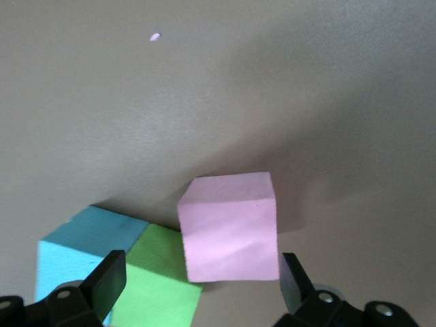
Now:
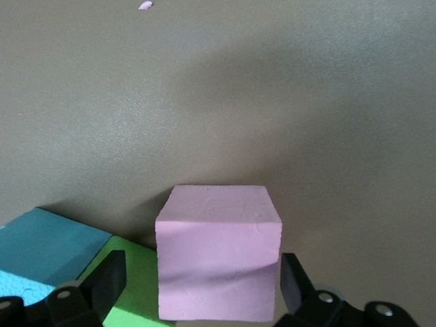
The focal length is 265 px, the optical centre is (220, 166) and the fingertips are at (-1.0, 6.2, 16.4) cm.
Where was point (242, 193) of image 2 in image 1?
[248, 178]
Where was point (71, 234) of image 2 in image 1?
[118, 224]
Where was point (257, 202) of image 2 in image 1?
[259, 185]
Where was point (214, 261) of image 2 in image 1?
[226, 233]
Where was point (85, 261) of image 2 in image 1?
[130, 242]
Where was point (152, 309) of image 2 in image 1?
[183, 274]
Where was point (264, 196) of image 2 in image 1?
[266, 180]
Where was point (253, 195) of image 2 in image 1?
[257, 179]
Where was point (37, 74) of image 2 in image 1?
[80, 102]
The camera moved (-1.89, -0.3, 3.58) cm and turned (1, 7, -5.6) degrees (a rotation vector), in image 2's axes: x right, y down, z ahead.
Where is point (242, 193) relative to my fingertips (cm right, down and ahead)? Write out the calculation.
Same point in image 1: (248, 178)
Lens distortion: small
Without the rotation = (248, 178) rotated by (-1, -7, 5.6) degrees = (214, 184)
Parallax in x = 214 − 242 = -28 px
Pixels from centre = 214 − 220 = -6 px
Depth = (focal length × move right − pixels from centre × move ahead) ÷ parallax = (265 × (-1.89) − (-6) × 3.58) ÷ (-28) = (-500.85 − (-21.48)) ÷ (-28) = -479.37 ÷ (-28) = 17.1 cm
Right of the camera = (x − centre x) × depth ÷ focal length = (242 − 220) × 17.1 ÷ 265 = 1.4 cm
Down from the camera = (y − centre y) × depth ÷ focal length = (193 − 166) × 17.1 ÷ 265 = 1.7 cm
From the fingertips = (right, down, depth) − fingertips = (1.4, 1.7, 17.1) − (-1.0, 6.2, 16.4) = (2.4, -4.5, 0.7) cm
Would closing now pinch that exact spot? no
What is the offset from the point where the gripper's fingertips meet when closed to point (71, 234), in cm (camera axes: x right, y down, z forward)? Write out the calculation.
Same point in image 1: (118, 224)
Lens distortion: small, but the point shifts too little to triangulate reliably
Depth ≈ 17.9 cm
Right of the camera = (x − centre x) × depth ÷ focal length = (71 − 220) × 17.9 ÷ 265 = -10.1 cm
Down from the camera = (y − centre y) × depth ÷ focal length = (234 − 166) × 17.9 ÷ 265 = 4.6 cm
From the fingertips = (right, down, depth) − fingertips = (-10.1, 4.6, 17.9) − (-1.0, 6.2, 16.4) = (-9.1, -1.6, 1.5) cm
Would closing now pinch that exact spot? no
